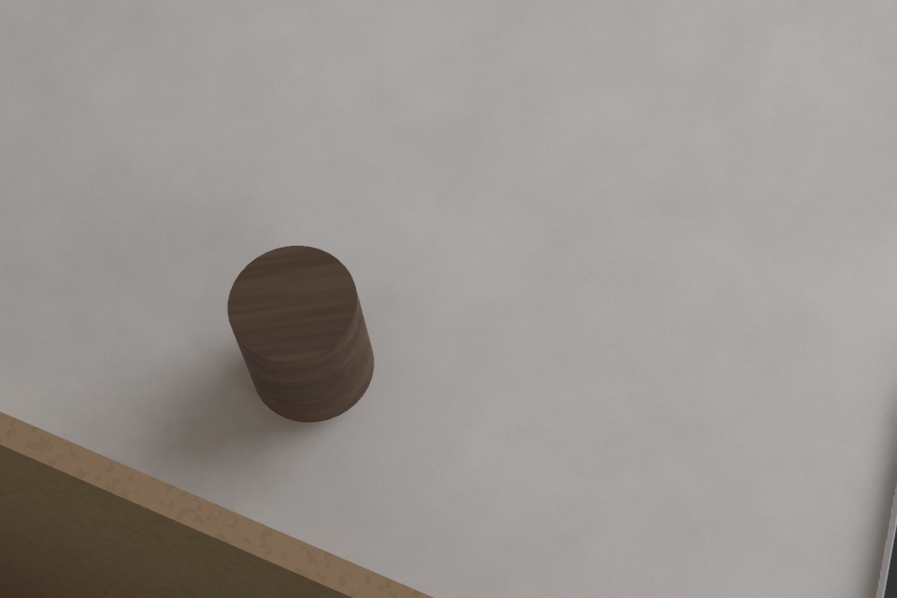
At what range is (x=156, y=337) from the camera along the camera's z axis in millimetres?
668

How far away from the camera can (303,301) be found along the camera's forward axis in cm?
61.9

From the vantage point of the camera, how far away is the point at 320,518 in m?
0.633

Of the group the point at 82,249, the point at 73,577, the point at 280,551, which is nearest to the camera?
the point at 280,551

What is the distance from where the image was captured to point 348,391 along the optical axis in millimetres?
640

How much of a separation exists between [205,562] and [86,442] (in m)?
0.190

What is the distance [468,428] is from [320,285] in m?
0.067

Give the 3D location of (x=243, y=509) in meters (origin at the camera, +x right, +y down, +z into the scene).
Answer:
(-0.063, 0.065, 0.637)

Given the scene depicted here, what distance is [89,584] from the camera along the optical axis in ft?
1.807

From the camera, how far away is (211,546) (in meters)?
0.457

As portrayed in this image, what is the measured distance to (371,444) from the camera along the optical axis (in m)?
0.644

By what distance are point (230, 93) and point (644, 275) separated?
159 mm

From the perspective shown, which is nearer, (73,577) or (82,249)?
(73,577)

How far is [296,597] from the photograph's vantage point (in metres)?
0.462

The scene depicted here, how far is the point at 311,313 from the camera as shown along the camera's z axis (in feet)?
2.024

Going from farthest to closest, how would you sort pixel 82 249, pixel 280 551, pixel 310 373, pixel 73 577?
pixel 82 249 > pixel 310 373 > pixel 73 577 > pixel 280 551

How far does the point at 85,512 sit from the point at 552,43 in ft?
0.950

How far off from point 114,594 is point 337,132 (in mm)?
209

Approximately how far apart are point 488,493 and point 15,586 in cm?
14.4

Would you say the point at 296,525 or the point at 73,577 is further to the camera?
the point at 296,525

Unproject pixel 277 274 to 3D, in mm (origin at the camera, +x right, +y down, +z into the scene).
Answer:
(-52, -7, 624)

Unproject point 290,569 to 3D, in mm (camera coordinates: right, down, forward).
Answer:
(-34, 58, 445)
